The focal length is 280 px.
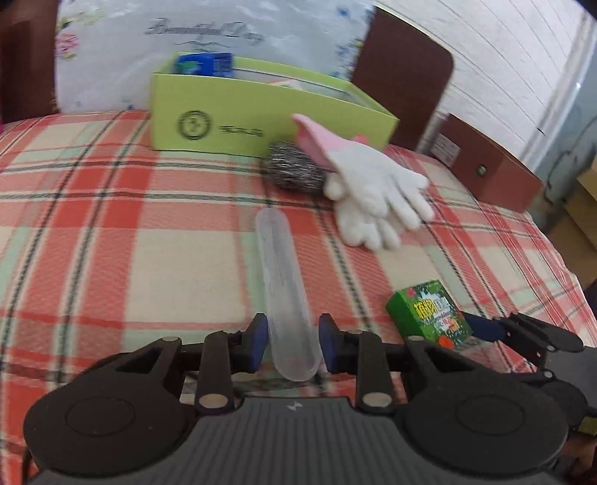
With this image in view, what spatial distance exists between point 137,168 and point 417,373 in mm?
275

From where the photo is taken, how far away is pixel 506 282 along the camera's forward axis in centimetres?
30.2

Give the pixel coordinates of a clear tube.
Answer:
(285, 294)

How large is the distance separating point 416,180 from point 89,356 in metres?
0.327

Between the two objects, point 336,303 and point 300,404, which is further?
point 336,303

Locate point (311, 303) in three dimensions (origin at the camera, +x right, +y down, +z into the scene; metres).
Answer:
(0.012, 0.035, 0.189)

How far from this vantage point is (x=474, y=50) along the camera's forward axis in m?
0.371

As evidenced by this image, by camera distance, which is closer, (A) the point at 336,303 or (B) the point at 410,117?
(A) the point at 336,303

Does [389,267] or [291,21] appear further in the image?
[291,21]

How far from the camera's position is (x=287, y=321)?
0.505 feet

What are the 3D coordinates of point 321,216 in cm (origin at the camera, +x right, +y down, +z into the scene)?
(2.5, -3.5, 26.1)

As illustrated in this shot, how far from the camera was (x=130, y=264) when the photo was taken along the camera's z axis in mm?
166

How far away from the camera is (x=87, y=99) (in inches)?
11.43

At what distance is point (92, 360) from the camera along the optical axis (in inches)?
4.57

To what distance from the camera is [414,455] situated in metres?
0.041

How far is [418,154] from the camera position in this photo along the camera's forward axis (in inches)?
19.15

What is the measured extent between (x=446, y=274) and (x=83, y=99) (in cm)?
55.8

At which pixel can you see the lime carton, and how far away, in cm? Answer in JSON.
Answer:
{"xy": [238, 119], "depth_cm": 25.6}

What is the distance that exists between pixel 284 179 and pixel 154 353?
0.197 m
